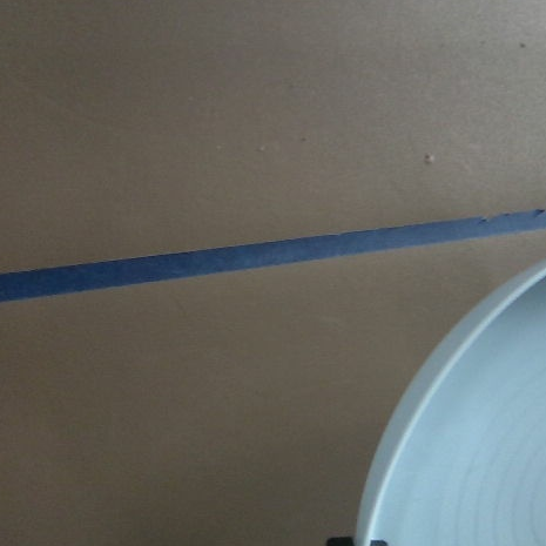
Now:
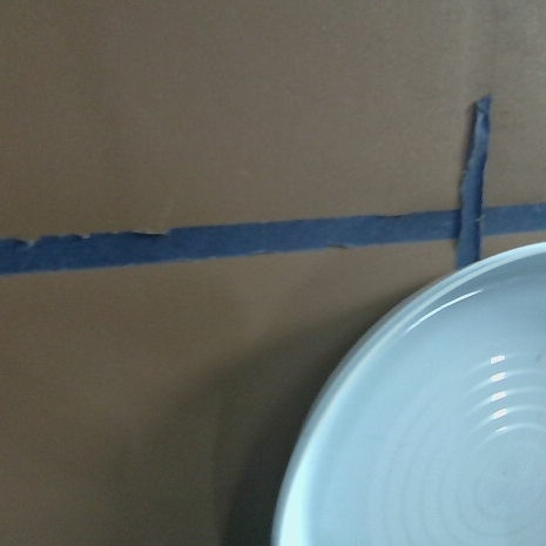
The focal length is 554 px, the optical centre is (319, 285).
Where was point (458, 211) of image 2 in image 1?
out of view
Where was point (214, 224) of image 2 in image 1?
out of view
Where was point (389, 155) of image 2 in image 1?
out of view
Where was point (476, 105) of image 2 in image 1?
out of view
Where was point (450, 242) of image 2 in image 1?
out of view
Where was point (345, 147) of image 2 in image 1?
out of view
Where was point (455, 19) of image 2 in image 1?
out of view
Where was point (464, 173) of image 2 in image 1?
out of view
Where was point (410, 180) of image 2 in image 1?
out of view
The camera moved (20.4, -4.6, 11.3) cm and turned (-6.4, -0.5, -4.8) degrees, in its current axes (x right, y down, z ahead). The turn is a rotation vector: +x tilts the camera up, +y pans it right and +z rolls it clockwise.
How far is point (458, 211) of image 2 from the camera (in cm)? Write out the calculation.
Same point in image 1: out of view, so can't triangulate
Depth by eye ~ 18.0 cm
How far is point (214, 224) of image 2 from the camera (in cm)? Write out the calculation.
Same point in image 1: out of view, so can't triangulate
Depth by eye ~ 15.9 cm
